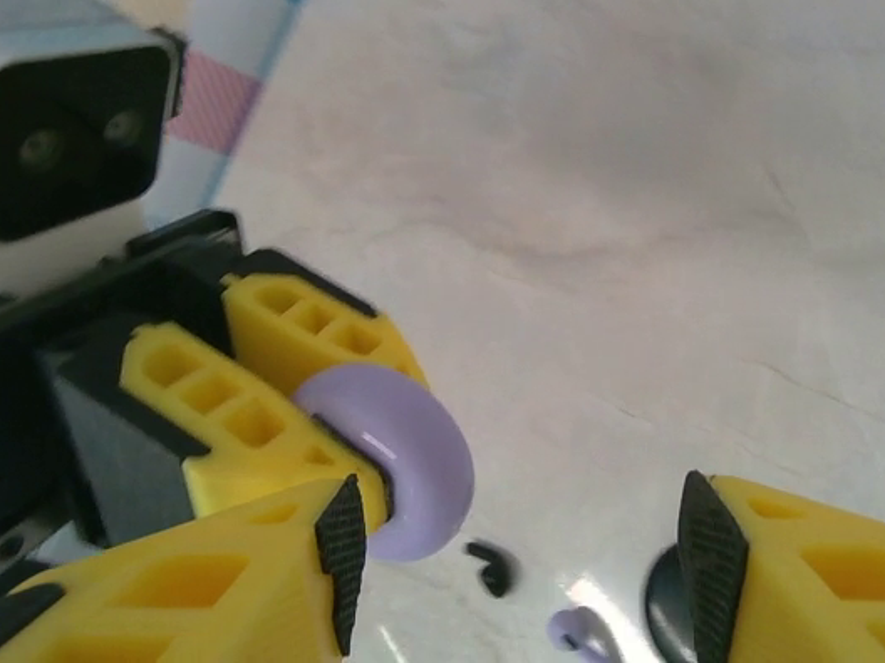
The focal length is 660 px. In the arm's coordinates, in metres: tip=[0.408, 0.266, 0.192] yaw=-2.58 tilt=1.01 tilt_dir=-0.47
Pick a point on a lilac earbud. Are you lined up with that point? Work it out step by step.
Lilac earbud: pixel (572, 625)
Spot straight below the gripper: (850, 506)
Gap right in the image ≈ -0.114 m
Gap up in the image ≈ -0.045 m
Image right, in the arm's axes = (cos(yaw), sin(yaw)) = (cos(-2.58), sin(-2.58)) = (-0.846, -0.533)
Image up, in the arm's axes = (-sin(yaw), cos(yaw)) = (0.533, -0.846)
Move = gap right * image right + gap up * image up = -0.114 * (-0.846, -0.533) + (-0.045) * (0.533, -0.846) = (0.072, 0.099) m
New position = tip + move = (0.408, 0.266) + (0.072, 0.099) = (0.480, 0.365) m
Length of the move = sqrt(0.072^2 + 0.099^2) = 0.122 m
Lined up (within 0.02 m)? 0.122 >= 0.02, so no
